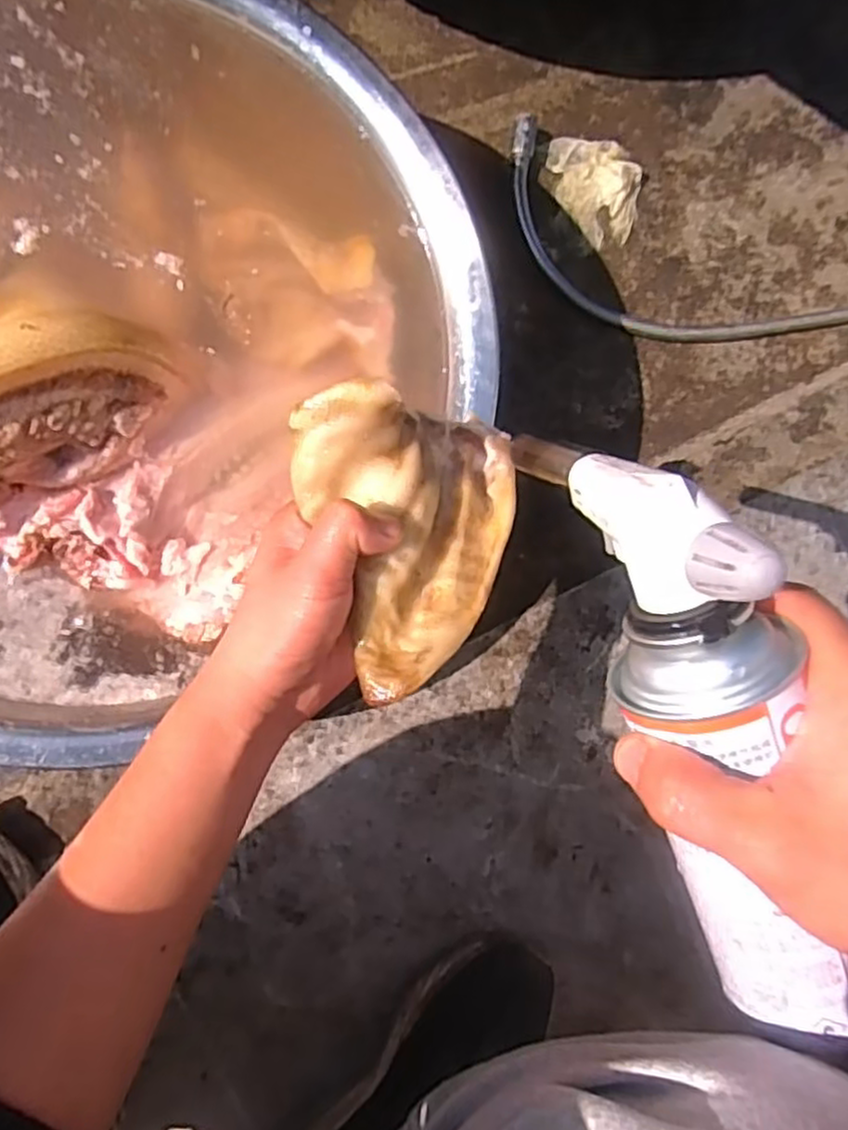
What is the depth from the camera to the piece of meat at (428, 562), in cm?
35.7
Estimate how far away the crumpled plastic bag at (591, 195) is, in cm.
66.1
